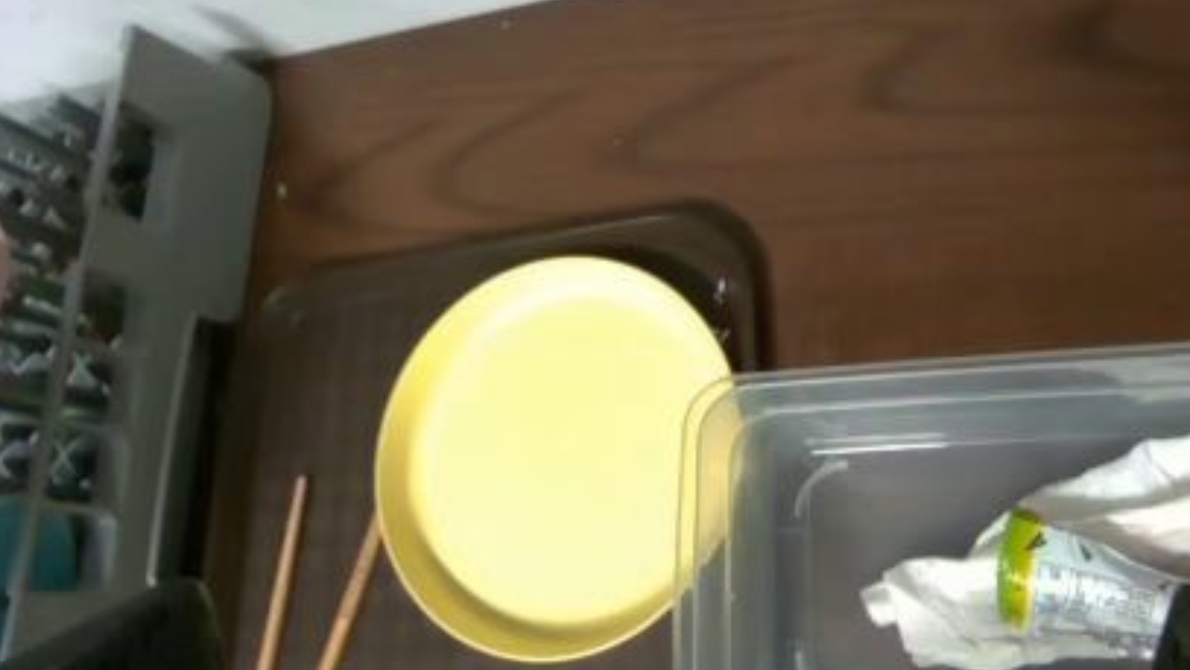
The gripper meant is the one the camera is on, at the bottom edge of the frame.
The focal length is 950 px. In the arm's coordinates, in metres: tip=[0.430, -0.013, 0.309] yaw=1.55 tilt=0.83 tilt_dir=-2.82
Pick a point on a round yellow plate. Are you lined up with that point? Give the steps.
Round yellow plate: pixel (562, 364)
Spot straight below the gripper: (953, 658)
Gap right in the picture ≈ -0.174 m
Gap up in the picture ≈ 0.135 m
Picture right, in the arm's axes = (cos(yaw), sin(yaw)) = (cos(1.55), sin(1.55)) = (0.021, 1.000)
Picture up, in the arm's axes = (-sin(yaw), cos(yaw)) = (-1.000, 0.021)
Move = gap right * picture right + gap up * picture up = -0.174 * (0.021, 1.000) + 0.135 * (-1.000, 0.021) = (-0.139, -0.171) m
Goal = tip + move = (0.430, -0.013) + (-0.139, -0.171) = (0.291, -0.184) m
Length of the move = sqrt((-0.139)^2 + (-0.171)^2) = 0.220 m
Lined up (within 0.02 m)? 0.220 >= 0.02, so no
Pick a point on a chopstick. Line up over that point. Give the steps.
Chopstick: pixel (296, 510)
Spot straight below the gripper: (953, 658)
Gap right in the picture ≈ -0.326 m
Gap up in the picture ≈ 0.070 m
Picture right, in the arm's axes = (cos(yaw), sin(yaw)) = (cos(1.55), sin(1.55)) = (0.021, 1.000)
Picture up, in the arm's axes = (-sin(yaw), cos(yaw)) = (-1.000, 0.021)
Move = gap right * picture right + gap up * picture up = -0.326 * (0.021, 1.000) + 0.070 * (-1.000, 0.021) = (-0.077, -0.325) m
Goal = tip + move = (0.430, -0.013) + (-0.077, -0.325) = (0.353, -0.338) m
Length of the move = sqrt((-0.077)^2 + (-0.325)^2) = 0.334 m
Lined up to begin with (within 0.02 m)? 0.334 >= 0.02, so no
